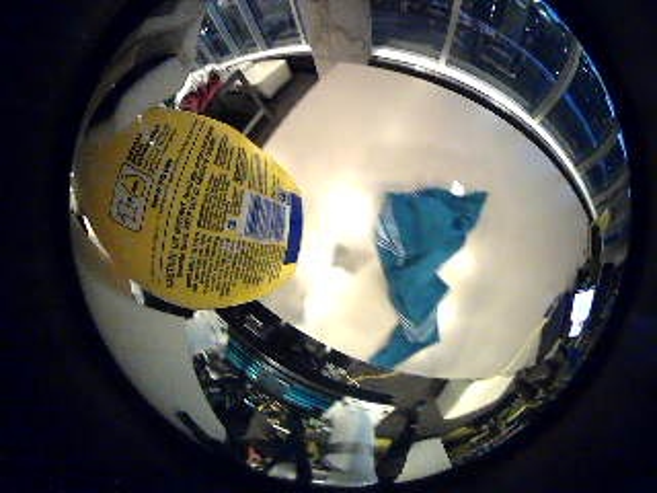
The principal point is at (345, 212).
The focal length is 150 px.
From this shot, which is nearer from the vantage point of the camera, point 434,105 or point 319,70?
point 434,105

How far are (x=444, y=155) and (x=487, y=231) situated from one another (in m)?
0.244

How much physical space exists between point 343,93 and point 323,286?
616 mm

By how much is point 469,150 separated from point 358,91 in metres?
0.429

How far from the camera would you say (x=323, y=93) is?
49.6 centimetres

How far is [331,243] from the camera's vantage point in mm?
355

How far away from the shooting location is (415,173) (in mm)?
383

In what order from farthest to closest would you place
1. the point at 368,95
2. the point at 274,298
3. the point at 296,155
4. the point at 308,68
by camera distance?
the point at 308,68, the point at 368,95, the point at 296,155, the point at 274,298

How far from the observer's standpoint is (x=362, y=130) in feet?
1.418

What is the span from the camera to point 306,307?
0.319 m

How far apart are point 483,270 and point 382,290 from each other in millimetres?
273

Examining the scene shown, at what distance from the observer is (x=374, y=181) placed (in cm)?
38.7

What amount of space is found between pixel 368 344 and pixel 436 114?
0.694 meters

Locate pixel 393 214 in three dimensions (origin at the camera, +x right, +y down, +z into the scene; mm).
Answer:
(87, 16, 306)

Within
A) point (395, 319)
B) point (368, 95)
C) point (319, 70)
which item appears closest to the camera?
point (395, 319)

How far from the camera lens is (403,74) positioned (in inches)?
19.30

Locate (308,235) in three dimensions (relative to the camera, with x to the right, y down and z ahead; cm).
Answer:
(-10.0, 7.0, 36.5)

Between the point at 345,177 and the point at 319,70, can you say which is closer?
the point at 345,177

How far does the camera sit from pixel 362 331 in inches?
11.52

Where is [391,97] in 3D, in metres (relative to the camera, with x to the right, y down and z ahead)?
(0.143, -0.380, 0.459)

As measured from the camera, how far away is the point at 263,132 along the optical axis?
4.355 feet

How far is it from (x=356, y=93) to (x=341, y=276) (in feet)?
1.916

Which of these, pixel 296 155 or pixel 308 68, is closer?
pixel 296 155
